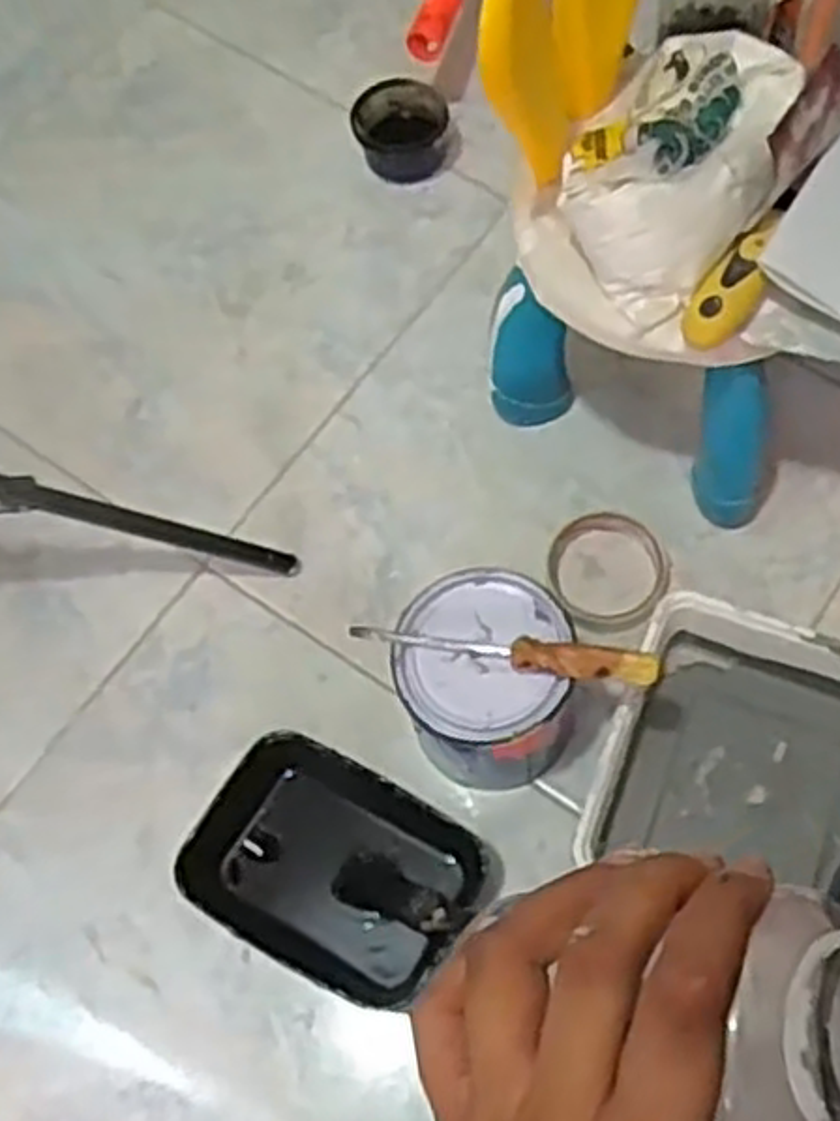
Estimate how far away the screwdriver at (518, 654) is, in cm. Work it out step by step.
Edges: (350, 633), (660, 672)
True span across the line of sight: about 18.3 cm
Span in the image = sqrt((660 - 350)^2 + (672 - 633)^2) = 312 px
Focal length: about 1170 px
Depth = focal length * true span / span in the image = 1170 * 18.3 / 312 = 68.6 cm
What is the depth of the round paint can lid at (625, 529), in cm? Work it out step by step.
Edges: (546, 570), (671, 570)
True span across the line of sight: about 9.0 cm
Span in the image = 671 - 546 = 125 px
Depth = focal length * true span / span in the image = 1170 * 9.0 / 125 = 84.2 cm
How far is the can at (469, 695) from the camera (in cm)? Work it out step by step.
Edges: (481, 567), (481, 790)
True span across the line of sight: about 14.2 cm
Span in the image = 790 - 567 = 223 px
Depth = focal length * true span / span in the image = 1170 * 14.2 / 223 = 74.5 cm
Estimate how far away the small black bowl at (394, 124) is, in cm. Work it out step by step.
Edges: (400, 77), (400, 184)
True span across the line of sight: about 8.9 cm
Span in the image = 184 - 77 = 107 px
Depth = focal length * true span / span in the image = 1170 * 8.9 / 107 = 97.3 cm
